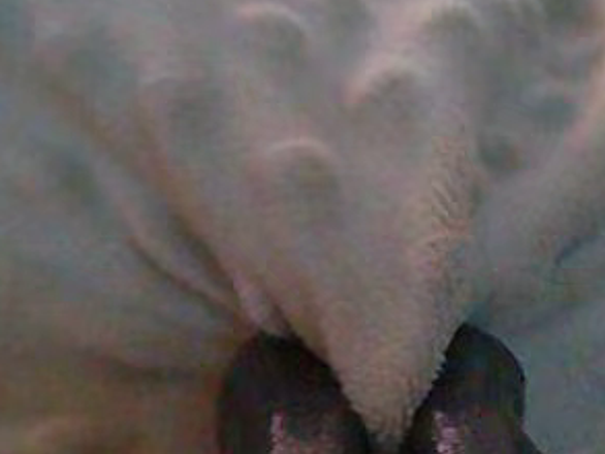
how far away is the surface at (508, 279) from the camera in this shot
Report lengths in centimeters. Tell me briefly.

Estimated at 9.9 cm.

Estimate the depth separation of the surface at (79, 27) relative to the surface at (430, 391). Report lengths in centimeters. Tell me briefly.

Something like 2.8 cm.

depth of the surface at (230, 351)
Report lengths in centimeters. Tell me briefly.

Depth: 9.2 cm.

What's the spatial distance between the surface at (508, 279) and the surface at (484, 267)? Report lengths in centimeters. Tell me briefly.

Around 0.5 cm, point to point.

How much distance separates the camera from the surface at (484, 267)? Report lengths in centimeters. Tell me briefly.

Estimated at 9.6 cm.

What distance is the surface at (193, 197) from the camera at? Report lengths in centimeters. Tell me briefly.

About 9.5 cm.

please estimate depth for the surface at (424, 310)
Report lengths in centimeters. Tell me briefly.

It's 8.0 cm away.

